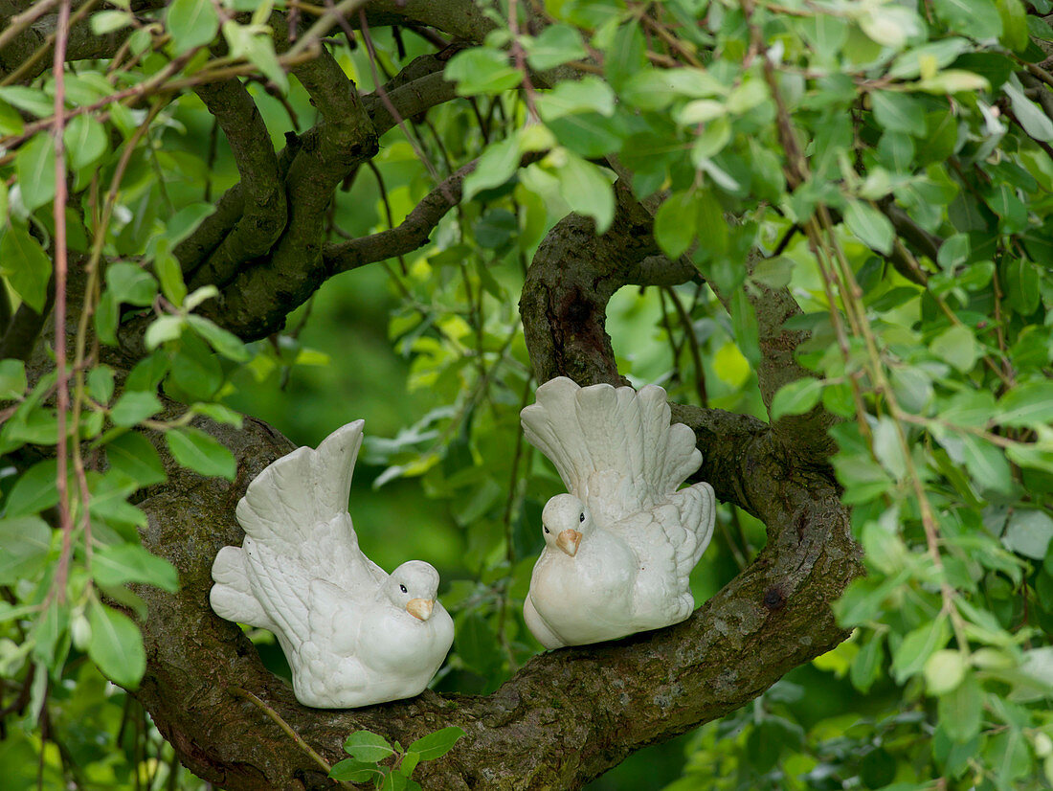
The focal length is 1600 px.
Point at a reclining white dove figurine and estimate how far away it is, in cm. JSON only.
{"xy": [328, 584], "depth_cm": 104.0}
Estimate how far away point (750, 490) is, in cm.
116.3
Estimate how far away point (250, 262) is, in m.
1.24
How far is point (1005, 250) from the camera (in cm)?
92.8
